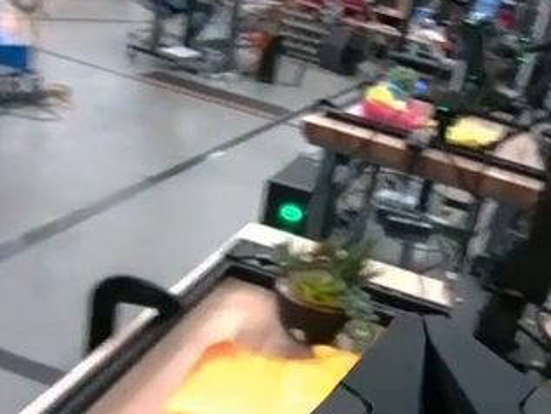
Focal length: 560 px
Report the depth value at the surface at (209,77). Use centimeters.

Close to 585.2 centimeters.

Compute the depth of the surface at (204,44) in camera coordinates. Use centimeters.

It's roughly 594.3 centimeters from the lens.

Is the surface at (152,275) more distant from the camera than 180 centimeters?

yes

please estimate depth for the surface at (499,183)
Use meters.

1.571 meters from the camera.

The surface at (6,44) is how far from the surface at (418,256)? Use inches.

Just about 128.8 inches.

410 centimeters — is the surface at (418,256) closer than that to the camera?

yes

